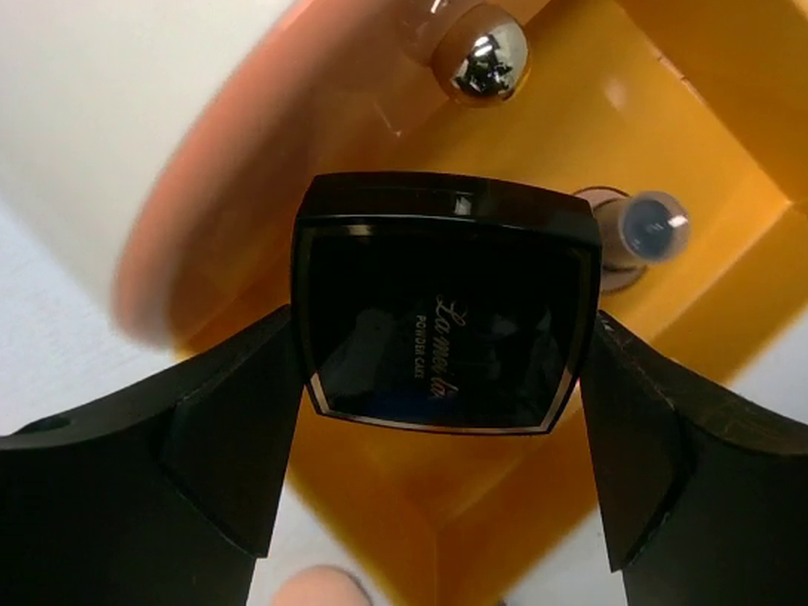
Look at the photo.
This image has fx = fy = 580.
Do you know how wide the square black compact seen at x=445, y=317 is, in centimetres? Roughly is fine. About 7 cm.
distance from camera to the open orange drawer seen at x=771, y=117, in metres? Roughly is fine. About 0.23 m.
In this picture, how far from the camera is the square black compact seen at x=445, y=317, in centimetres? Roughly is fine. About 13 cm.
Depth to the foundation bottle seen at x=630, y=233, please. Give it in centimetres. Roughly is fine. About 15 cm.
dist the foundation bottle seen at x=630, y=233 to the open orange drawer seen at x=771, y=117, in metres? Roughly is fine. About 0.12 m.
